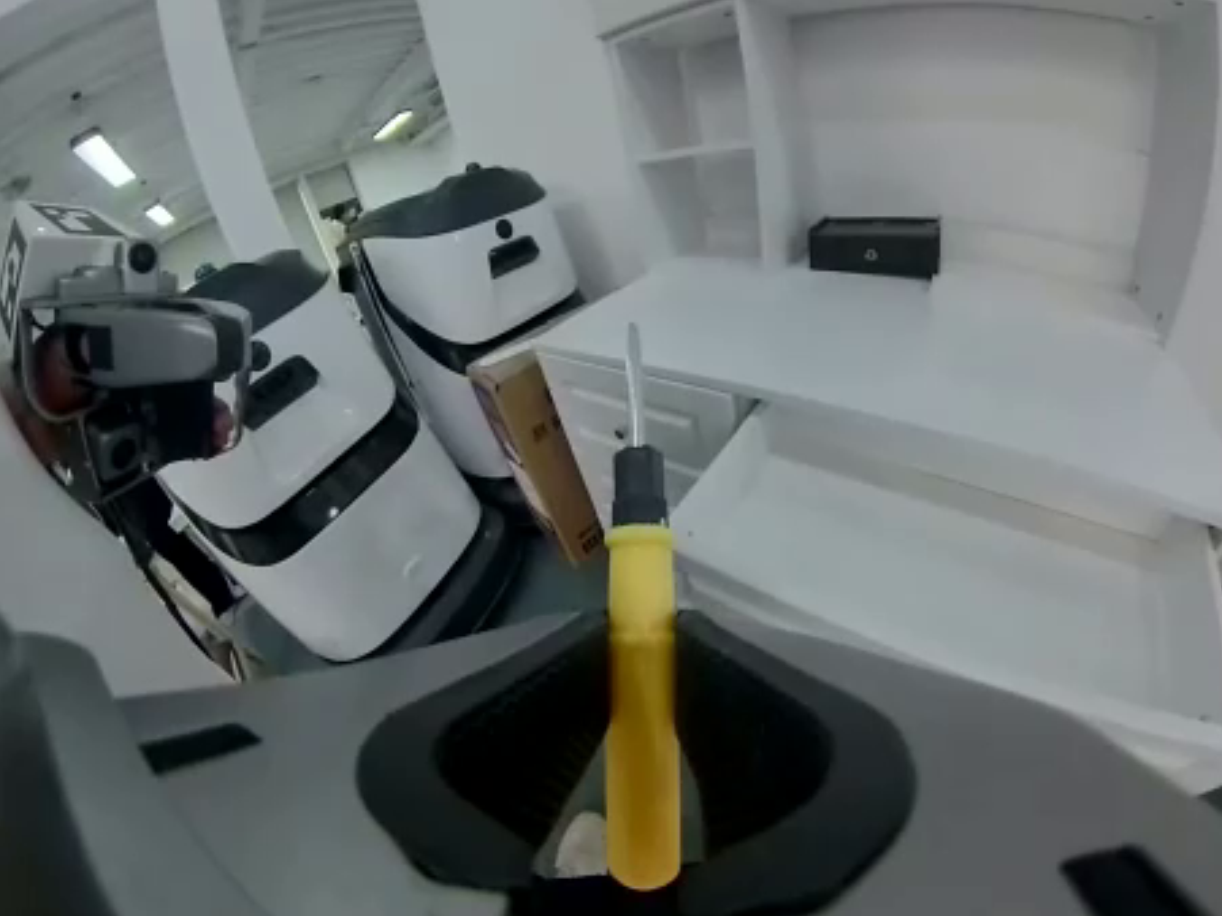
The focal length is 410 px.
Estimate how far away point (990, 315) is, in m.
0.482
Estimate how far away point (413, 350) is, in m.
1.003
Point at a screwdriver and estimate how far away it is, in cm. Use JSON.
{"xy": [640, 711], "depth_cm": 9.7}
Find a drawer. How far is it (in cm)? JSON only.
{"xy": [971, 578], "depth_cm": 33.5}
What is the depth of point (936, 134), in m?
0.544
